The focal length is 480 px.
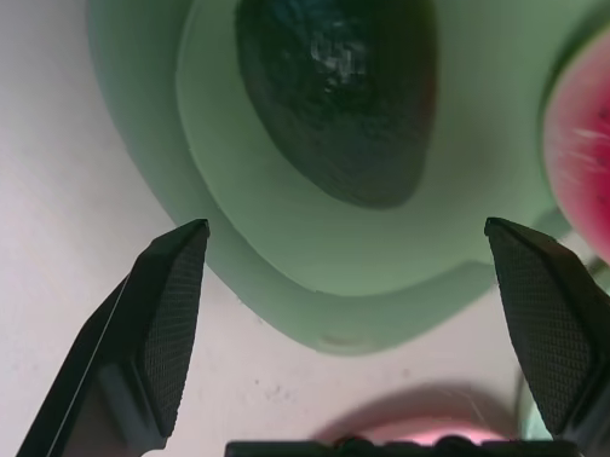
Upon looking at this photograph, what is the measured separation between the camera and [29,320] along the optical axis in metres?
0.185

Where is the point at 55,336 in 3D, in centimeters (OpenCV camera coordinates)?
(-9.9, 4.3, 19.1)

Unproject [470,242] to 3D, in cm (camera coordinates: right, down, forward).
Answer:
(7.9, 0.6, 22.6)

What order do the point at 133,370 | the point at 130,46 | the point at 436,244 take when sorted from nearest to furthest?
the point at 133,370 → the point at 130,46 → the point at 436,244

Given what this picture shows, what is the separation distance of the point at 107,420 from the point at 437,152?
0.537 ft

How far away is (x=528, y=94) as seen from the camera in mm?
201

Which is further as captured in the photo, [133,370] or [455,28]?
[455,28]

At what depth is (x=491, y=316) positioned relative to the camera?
0.251m

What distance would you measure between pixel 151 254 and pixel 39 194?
0.091 m

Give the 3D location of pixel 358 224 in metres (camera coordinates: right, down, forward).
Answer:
(0.023, -0.002, 0.206)

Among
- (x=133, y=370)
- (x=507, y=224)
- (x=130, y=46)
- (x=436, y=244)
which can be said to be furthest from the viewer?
(x=436, y=244)

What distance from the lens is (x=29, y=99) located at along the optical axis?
0.154 m

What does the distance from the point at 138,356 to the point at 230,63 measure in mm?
116

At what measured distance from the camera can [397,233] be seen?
21.3 centimetres

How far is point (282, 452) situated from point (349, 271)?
15.3cm

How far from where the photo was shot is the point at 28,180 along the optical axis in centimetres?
16.5

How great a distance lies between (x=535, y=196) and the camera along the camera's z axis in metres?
0.225

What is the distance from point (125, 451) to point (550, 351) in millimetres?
81

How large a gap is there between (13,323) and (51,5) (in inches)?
4.63

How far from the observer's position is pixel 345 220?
203 mm

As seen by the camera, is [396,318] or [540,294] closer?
[540,294]

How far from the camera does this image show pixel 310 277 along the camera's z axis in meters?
0.211

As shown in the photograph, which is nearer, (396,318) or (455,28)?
(455,28)
